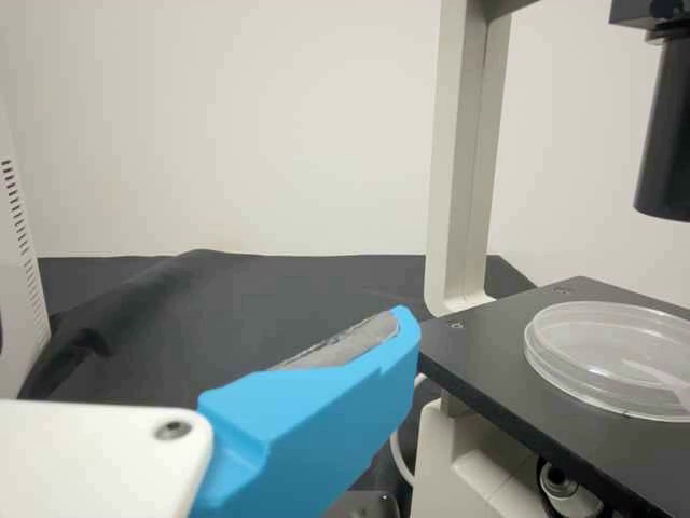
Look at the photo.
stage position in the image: (484, 352)
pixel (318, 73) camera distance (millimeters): 702
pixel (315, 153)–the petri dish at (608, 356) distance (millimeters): 589
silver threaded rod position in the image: not in the image
